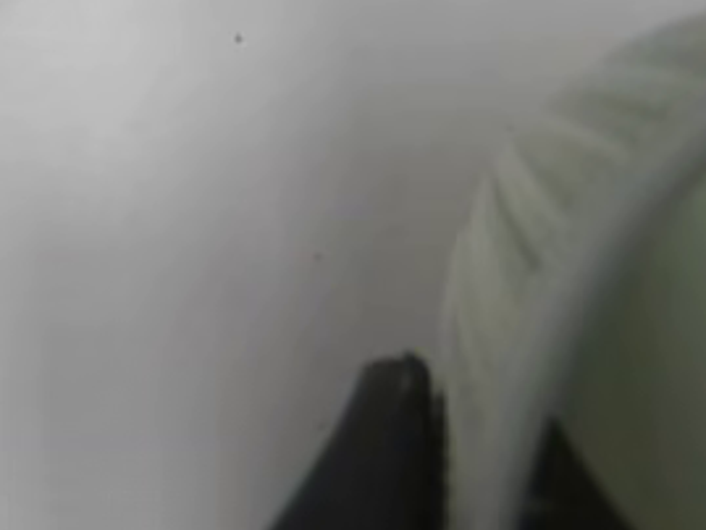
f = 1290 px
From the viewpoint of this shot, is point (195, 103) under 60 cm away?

yes

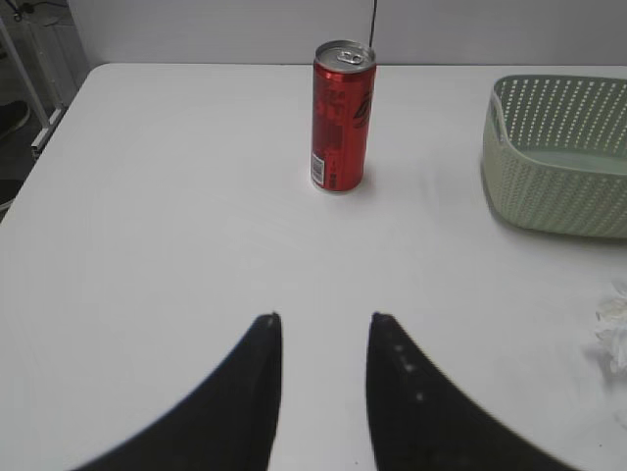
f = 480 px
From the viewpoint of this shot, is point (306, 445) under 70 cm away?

yes

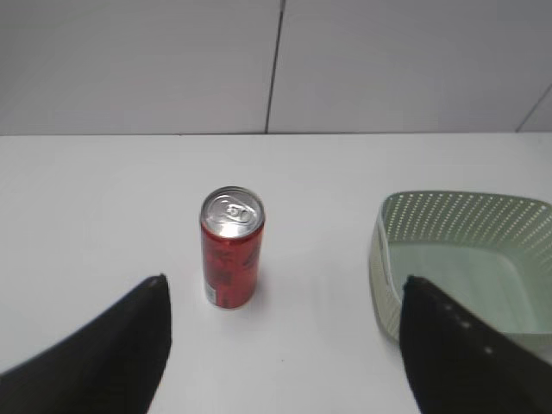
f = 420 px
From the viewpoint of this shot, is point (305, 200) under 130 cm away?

yes

